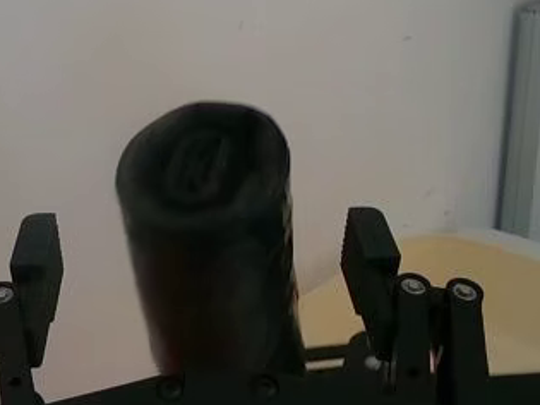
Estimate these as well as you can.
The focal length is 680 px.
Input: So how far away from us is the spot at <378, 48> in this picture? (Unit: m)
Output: 0.508
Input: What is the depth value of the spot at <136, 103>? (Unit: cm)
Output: 34.9
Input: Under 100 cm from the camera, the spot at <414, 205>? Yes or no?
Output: Yes
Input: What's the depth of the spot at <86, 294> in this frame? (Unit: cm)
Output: 36.8
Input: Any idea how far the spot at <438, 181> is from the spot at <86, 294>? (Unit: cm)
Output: 38.1
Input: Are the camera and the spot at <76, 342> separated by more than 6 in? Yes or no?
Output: Yes
